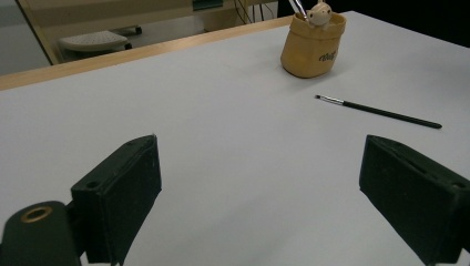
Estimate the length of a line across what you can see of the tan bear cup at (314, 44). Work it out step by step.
True size ≈ 7.6 cm
Edges: (287, 36), (338, 51)
Size in the image = √((338 − 287)² + (51 − 36)²) = 53 px
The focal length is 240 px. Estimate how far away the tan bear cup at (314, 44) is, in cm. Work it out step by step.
Depth = focal length × true size ÷ size in the image = 240 × 7.6 ÷ 53 = 34.4 cm
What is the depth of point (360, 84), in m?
0.358
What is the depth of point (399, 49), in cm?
45.9
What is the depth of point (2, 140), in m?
0.254
